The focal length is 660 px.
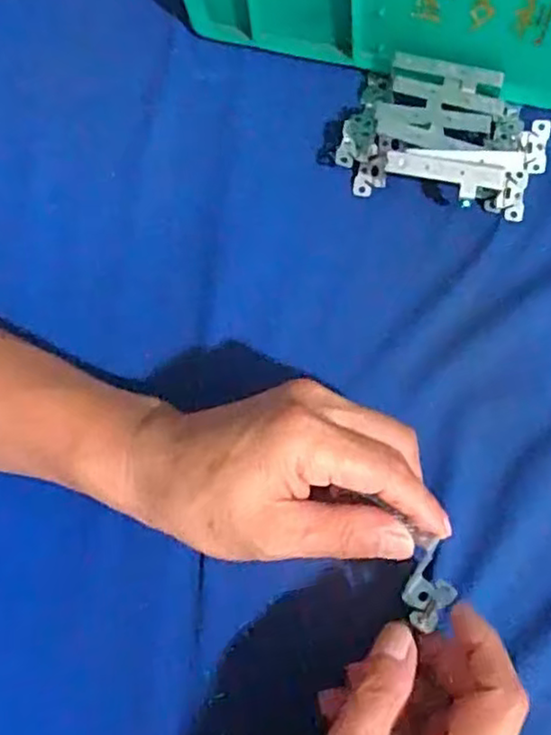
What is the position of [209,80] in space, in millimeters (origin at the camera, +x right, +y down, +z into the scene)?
(-42, -203, 465)

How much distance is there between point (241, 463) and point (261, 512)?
2.1 centimetres

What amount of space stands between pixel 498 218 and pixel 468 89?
8.2 cm

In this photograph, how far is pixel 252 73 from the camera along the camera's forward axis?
0.44 meters

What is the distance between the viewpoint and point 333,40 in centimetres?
42.5

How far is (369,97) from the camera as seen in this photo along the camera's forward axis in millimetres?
415

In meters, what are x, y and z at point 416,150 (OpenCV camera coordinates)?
(0.084, -0.127, 0.366)

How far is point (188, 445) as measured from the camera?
0.29 m

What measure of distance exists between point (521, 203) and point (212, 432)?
9.33 inches

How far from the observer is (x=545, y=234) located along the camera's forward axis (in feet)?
1.25

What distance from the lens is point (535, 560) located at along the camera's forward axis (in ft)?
1.05

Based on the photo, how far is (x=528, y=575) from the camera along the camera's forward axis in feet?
1.05

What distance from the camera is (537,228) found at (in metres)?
0.38

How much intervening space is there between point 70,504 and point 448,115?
299 mm

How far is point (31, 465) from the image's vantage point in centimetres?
32.8

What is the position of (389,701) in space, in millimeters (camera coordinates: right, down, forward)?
(48, 130, 265)
